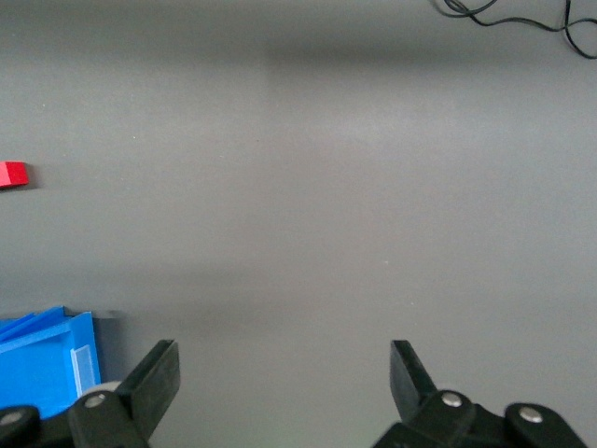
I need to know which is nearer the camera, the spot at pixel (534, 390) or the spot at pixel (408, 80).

the spot at pixel (408, 80)

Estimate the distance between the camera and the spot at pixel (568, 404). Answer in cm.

around 64.8 cm

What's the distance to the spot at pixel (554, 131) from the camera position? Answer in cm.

around 57.0 cm

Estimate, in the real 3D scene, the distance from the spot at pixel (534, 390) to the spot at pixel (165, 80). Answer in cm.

around 82.3 cm

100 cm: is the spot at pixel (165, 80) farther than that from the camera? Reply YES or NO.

NO

